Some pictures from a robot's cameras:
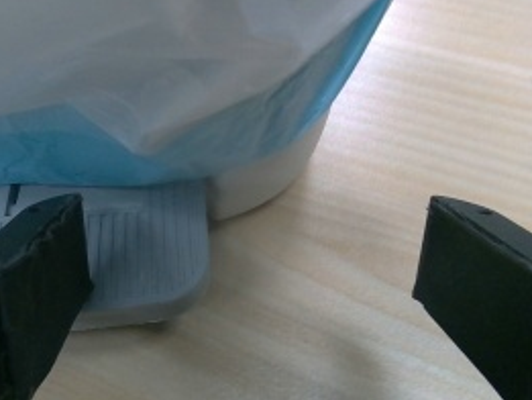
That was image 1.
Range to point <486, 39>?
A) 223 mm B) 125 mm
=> A
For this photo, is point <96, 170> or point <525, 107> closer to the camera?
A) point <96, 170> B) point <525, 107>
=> A
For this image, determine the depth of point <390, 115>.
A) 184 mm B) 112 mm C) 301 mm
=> A
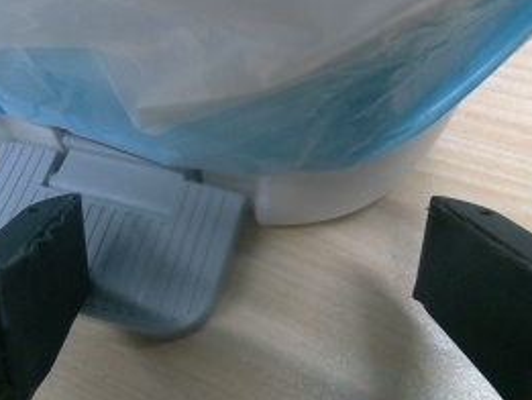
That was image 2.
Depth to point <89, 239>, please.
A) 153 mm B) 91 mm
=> B
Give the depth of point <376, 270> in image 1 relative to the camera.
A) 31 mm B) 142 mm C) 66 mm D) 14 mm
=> B
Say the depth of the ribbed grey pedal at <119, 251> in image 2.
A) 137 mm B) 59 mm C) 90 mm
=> C
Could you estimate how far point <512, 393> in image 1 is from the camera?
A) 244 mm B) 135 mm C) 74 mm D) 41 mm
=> C
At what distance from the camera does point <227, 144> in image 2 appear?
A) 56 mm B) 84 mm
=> B
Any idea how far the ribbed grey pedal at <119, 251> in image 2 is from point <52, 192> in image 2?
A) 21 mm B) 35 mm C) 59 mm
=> A
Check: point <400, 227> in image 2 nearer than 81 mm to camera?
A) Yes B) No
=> B
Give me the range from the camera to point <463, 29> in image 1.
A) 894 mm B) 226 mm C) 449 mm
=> B
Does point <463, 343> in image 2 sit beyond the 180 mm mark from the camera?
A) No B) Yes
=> A
